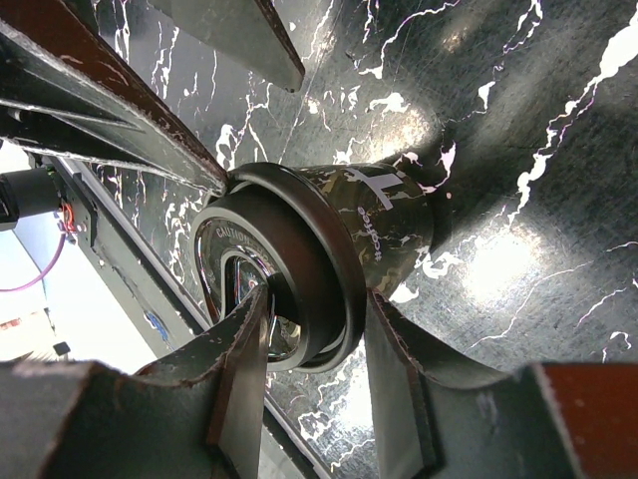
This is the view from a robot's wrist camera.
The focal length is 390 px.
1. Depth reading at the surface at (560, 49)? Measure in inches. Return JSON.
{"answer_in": 6}
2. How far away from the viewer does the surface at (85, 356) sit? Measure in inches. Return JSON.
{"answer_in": 31}
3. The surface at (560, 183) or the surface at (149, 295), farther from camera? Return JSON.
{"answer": "surface at (149, 295)"}
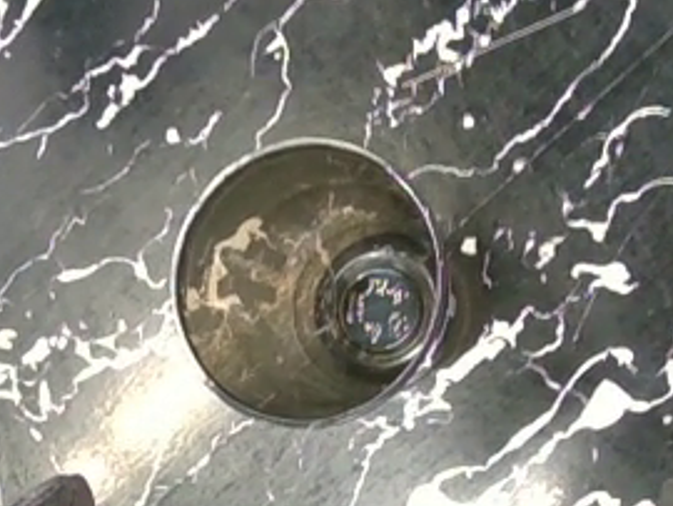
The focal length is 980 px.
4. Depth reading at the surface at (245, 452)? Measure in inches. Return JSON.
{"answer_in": 16}
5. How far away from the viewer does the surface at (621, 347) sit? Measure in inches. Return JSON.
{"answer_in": 14}
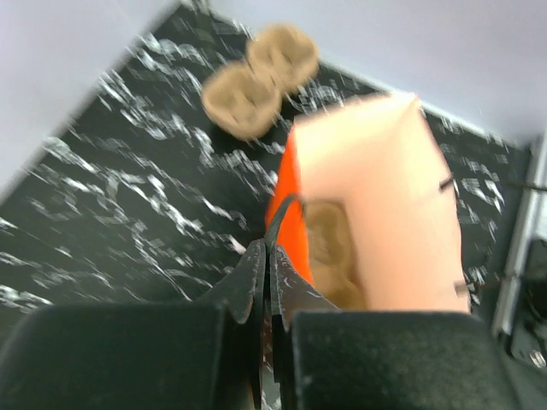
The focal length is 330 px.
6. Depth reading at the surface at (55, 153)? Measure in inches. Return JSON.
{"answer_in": 20}
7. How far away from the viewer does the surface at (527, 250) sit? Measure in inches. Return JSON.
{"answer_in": 21}
